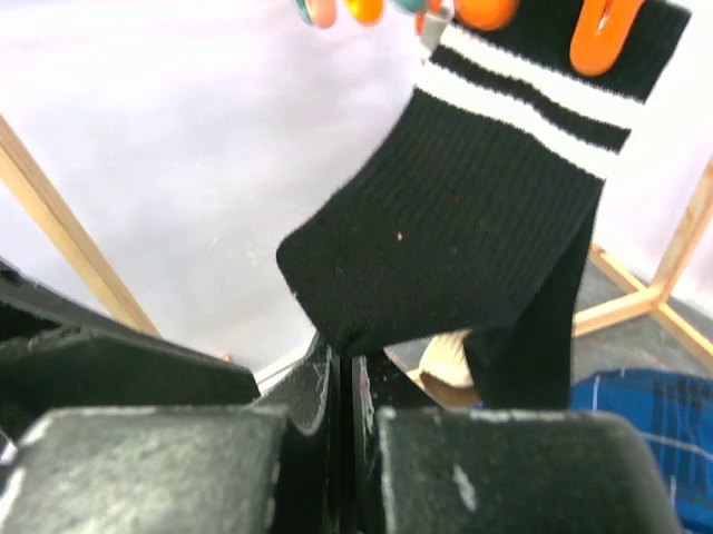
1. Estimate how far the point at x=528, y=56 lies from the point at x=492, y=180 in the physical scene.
Approximately 4.2 cm
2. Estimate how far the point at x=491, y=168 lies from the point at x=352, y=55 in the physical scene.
Approximately 40.0 cm
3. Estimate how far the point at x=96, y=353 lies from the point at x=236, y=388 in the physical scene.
Approximately 4.5 cm
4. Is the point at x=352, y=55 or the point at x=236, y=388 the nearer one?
The point at x=236, y=388
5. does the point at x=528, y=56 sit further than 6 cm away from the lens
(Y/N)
Y
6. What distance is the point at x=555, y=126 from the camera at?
Approximately 13.6 cm
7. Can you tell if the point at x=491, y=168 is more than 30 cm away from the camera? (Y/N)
N
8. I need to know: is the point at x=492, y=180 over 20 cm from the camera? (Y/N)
N
